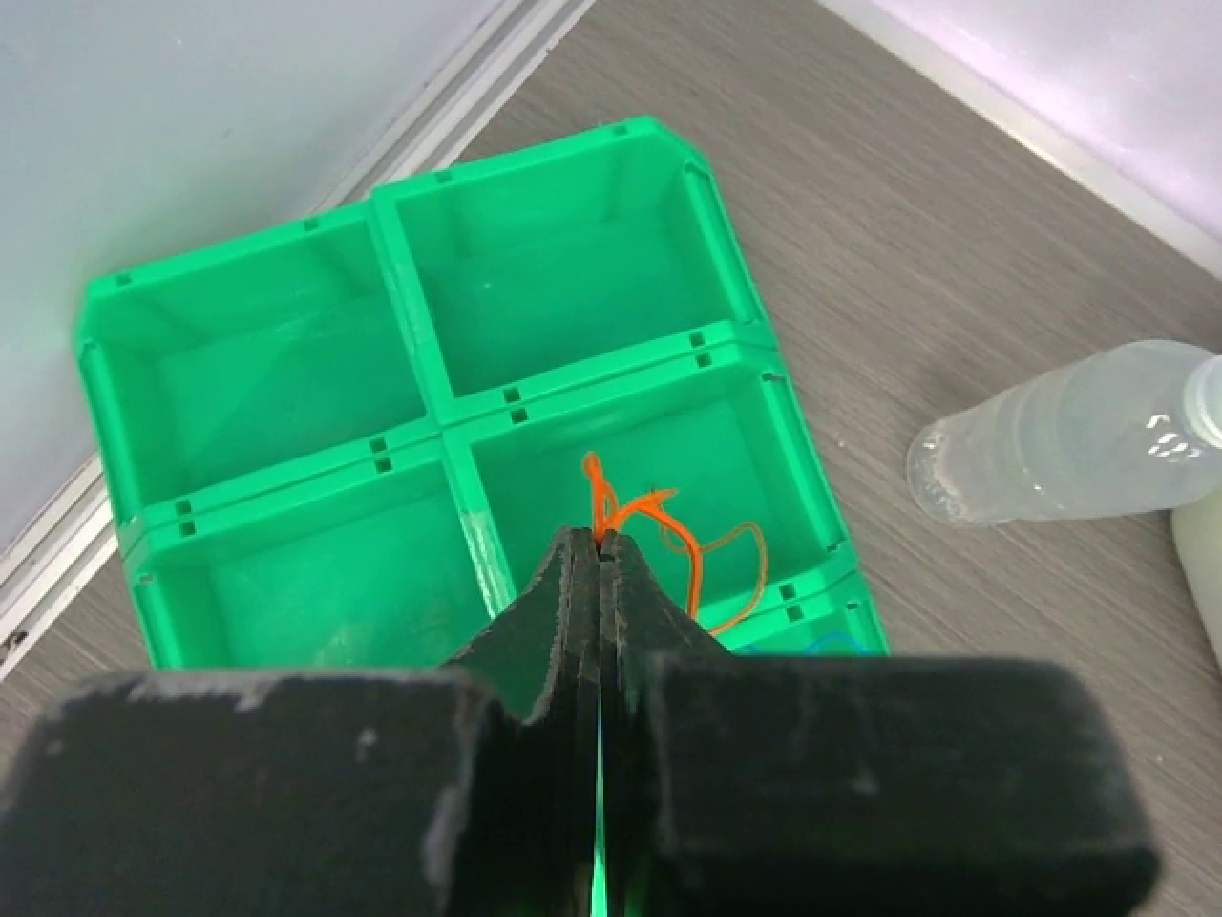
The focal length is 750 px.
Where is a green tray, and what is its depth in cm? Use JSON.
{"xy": [350, 402], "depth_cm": 41.3}
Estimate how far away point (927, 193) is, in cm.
45.1
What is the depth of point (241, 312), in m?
0.39
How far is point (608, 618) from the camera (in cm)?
10.0
